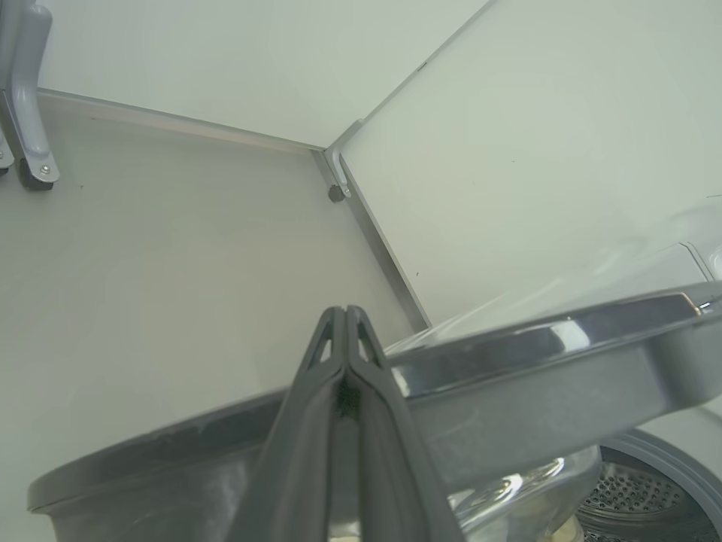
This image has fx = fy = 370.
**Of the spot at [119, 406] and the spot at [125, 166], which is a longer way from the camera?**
spot at [125, 166]

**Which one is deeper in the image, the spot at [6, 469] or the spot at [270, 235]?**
spot at [270, 235]

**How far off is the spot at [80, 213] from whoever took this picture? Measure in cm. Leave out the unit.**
65.8

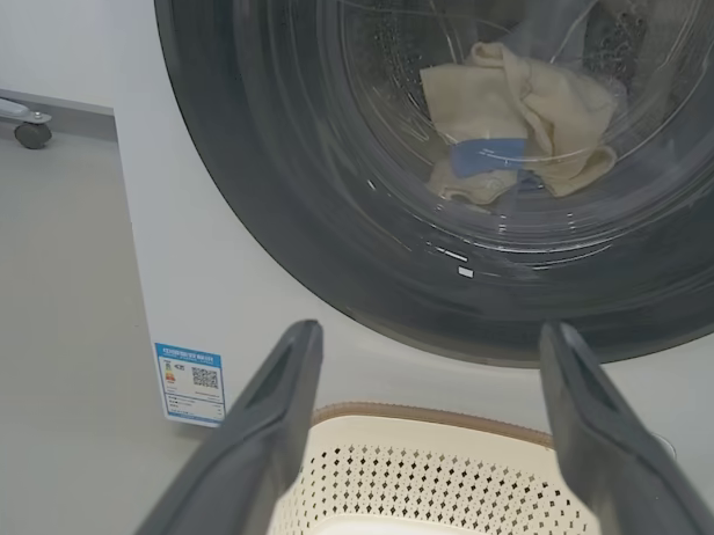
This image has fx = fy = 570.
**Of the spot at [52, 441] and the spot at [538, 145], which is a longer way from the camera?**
spot at [52, 441]

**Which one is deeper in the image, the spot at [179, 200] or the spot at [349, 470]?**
spot at [349, 470]

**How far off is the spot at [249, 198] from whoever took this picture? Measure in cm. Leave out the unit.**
42.5

